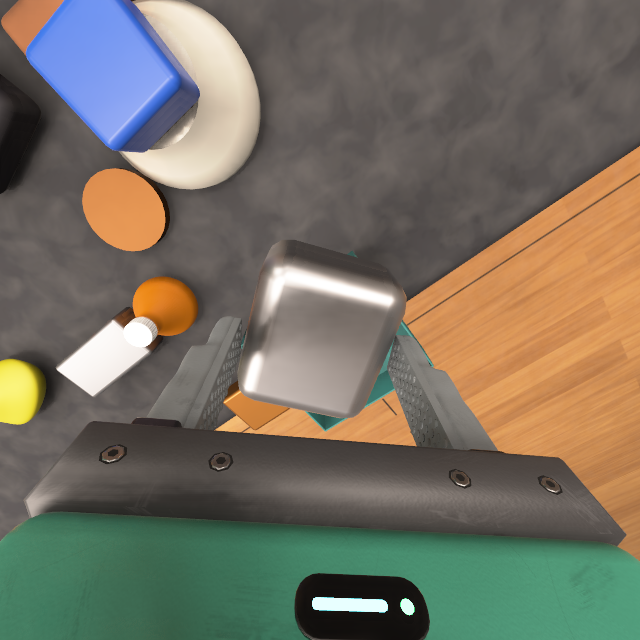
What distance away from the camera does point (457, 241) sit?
466mm

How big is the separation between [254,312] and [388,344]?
6.4cm

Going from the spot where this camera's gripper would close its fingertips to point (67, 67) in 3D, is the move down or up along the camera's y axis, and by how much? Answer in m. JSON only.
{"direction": "up", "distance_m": 0.189}

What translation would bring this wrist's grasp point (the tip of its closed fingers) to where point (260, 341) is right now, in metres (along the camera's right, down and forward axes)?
(-0.026, -0.002, -0.013)

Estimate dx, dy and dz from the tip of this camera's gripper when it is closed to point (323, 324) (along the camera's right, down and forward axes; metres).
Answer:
(0.003, -0.010, -0.017)

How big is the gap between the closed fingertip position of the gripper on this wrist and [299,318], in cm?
2.4

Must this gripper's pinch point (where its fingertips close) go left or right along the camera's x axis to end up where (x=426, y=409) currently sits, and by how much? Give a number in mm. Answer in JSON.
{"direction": "right", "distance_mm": 39}

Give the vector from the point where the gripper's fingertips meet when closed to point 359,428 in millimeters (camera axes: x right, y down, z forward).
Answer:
(197, 526, 1487)

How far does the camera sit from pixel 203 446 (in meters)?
0.070

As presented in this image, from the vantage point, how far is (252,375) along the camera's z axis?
0.159 meters

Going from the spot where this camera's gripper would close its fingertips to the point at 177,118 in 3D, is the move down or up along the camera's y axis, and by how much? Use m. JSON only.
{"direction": "up", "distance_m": 0.187}

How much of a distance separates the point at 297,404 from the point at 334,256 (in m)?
0.075

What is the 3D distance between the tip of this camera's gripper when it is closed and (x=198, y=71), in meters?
0.281

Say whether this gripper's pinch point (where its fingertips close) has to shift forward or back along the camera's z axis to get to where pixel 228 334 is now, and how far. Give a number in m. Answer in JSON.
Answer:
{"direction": "back", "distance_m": 0.024}

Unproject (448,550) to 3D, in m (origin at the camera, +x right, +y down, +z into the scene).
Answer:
(0.022, 0.039, 0.056)

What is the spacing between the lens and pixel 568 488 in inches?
2.88

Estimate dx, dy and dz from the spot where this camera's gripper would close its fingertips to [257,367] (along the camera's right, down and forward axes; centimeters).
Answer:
(-2.8, 1.1, -0.8)

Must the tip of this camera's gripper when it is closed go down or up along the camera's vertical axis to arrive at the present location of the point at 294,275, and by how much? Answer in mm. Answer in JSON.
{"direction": "up", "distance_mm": 30}

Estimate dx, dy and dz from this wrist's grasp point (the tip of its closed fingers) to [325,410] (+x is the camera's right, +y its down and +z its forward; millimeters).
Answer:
(4, 34, 5)

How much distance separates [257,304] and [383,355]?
0.209 ft
